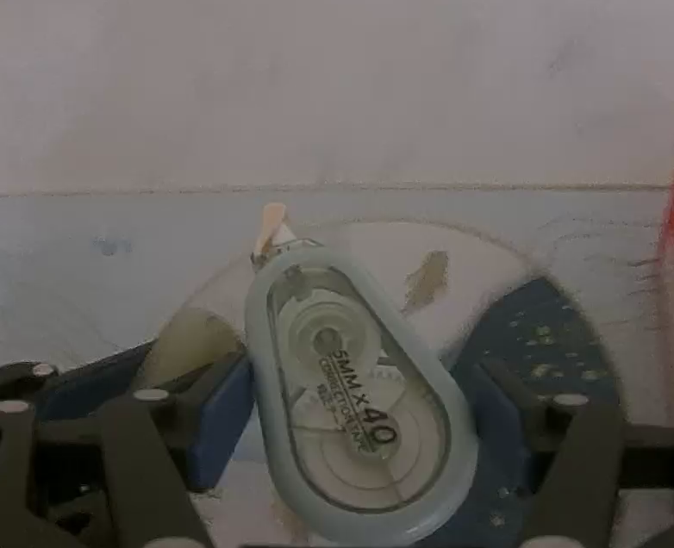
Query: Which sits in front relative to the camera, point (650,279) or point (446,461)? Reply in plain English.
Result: Point (446,461), I think.
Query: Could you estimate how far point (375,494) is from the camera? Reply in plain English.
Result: It's roughly 12.8 centimetres from the lens.
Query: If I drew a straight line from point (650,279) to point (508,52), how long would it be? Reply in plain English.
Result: Around 18.4 centimetres, point to point.
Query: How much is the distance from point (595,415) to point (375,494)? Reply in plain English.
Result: 5.4 centimetres or so.
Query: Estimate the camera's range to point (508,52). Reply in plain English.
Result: I'd estimate 38.9 centimetres.
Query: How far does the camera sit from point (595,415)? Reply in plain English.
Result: Close to 9.1 centimetres.
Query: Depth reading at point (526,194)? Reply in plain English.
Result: Estimated at 33.2 centimetres.
